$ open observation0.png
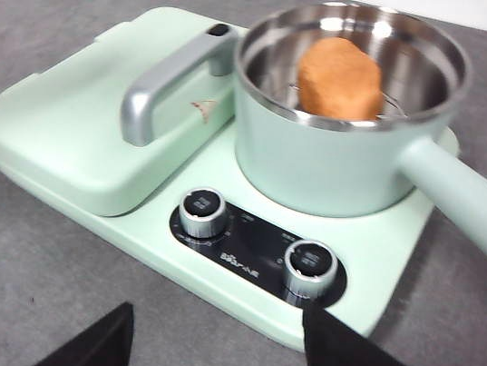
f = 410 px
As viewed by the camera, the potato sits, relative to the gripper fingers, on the right.
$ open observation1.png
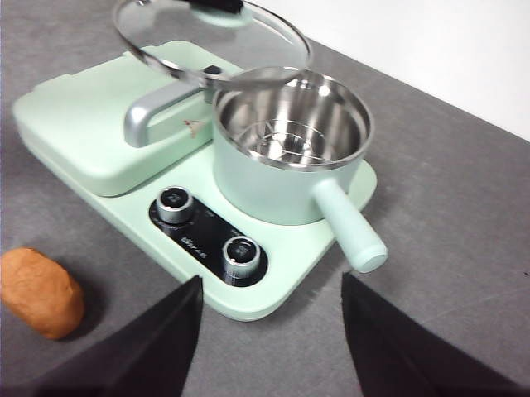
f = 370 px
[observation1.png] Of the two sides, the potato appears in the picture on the left.
